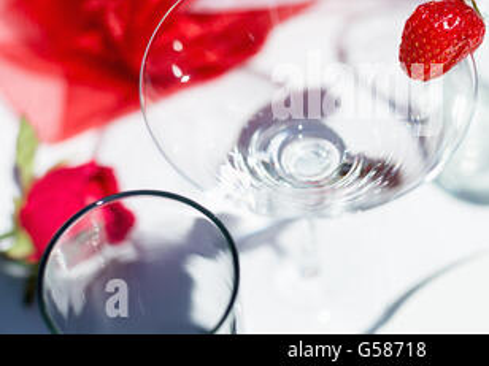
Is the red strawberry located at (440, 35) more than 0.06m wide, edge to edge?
no

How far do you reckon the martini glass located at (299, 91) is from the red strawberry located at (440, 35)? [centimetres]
About 6.9cm.

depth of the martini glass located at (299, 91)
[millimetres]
Roughly 439mm.

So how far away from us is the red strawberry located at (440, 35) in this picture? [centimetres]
Roughly 39.3cm.

